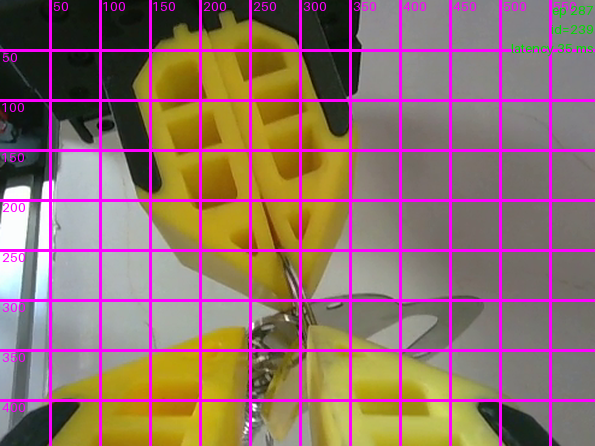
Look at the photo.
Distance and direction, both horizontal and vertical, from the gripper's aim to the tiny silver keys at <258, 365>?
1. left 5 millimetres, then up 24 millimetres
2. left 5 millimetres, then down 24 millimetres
2
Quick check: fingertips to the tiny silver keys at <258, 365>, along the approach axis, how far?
18 millimetres
